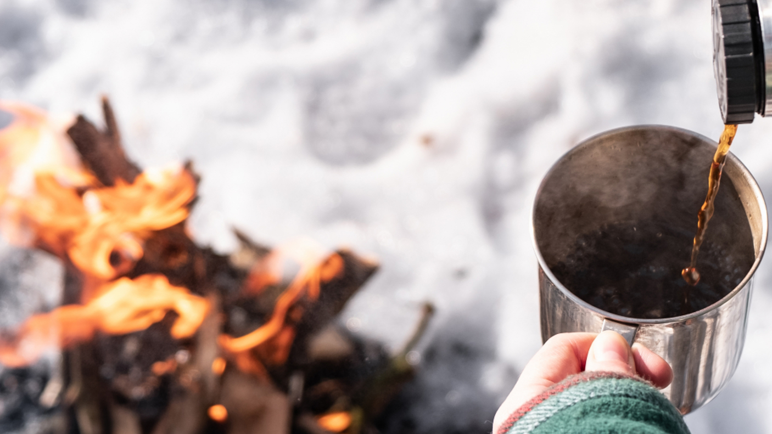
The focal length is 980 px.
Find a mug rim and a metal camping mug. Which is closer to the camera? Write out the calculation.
Mug rim: at (657, 321), depth: about 31.3 cm
Metal camping mug: at (635, 199), depth: about 40.0 cm
Compare the depths: 31.3 < 40.0
Closer: mug rim
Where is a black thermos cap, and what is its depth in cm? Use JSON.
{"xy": [737, 55], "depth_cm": 32.3}
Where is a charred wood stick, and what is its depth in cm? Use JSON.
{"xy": [331, 301], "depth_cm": 58.8}
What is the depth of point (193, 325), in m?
0.575
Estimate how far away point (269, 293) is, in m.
0.591
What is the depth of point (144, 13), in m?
0.763
